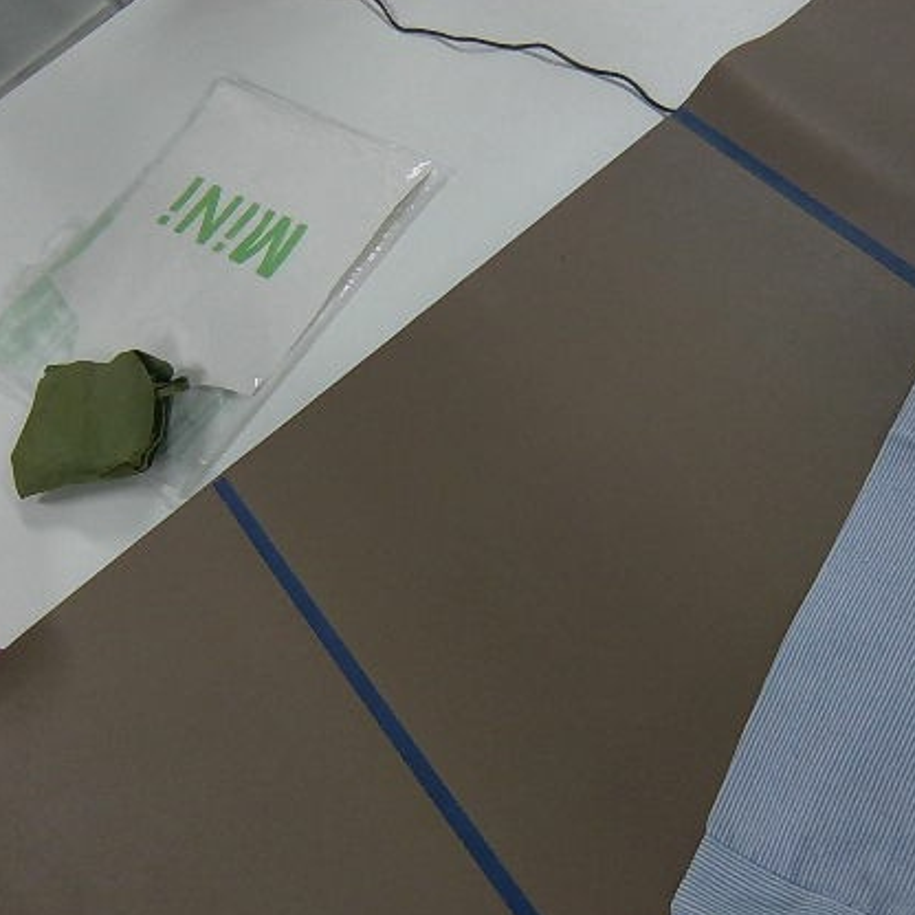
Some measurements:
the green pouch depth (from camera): 79.5 cm.
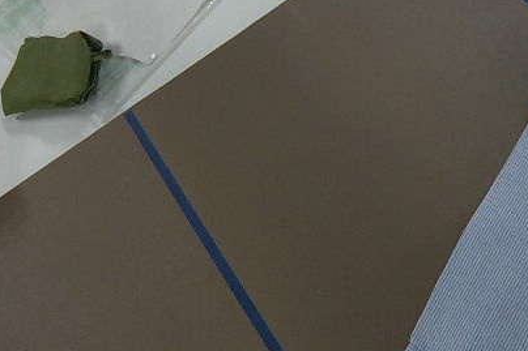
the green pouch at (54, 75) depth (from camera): 77.7 cm.
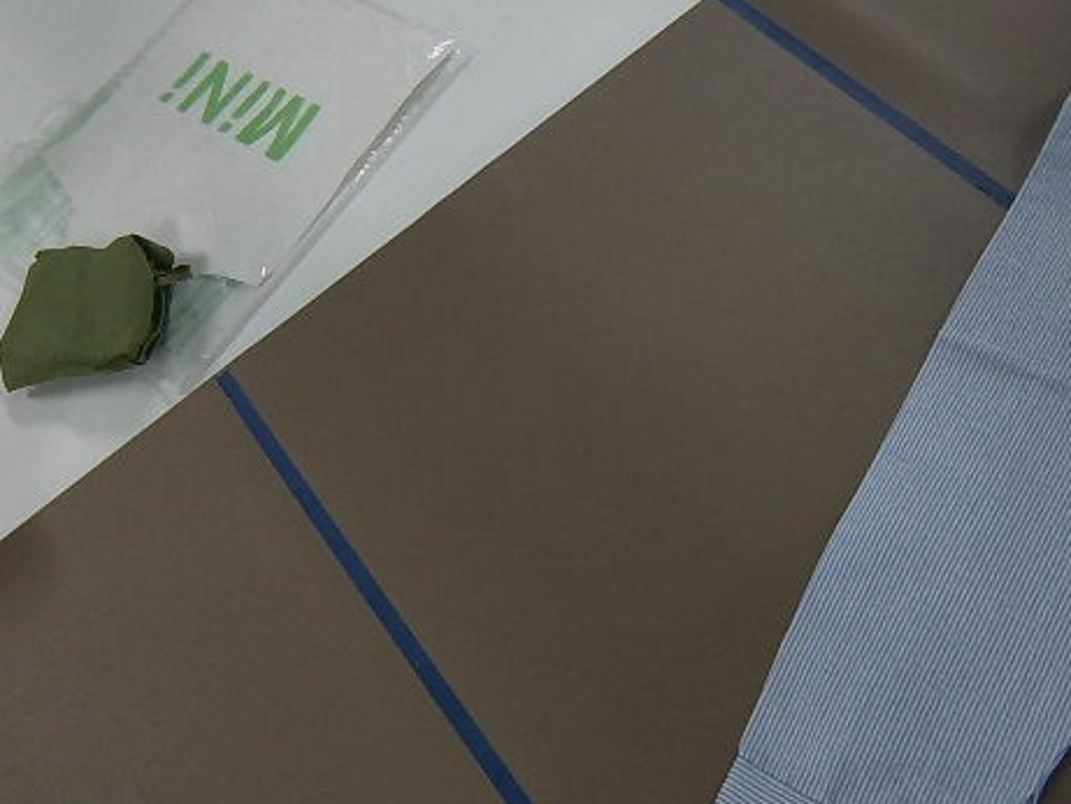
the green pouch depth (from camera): 78.4 cm.
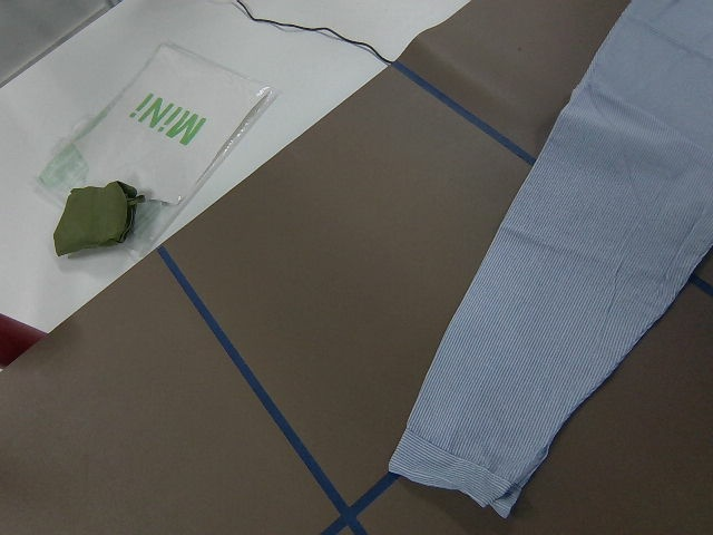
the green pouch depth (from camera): 79.0 cm.
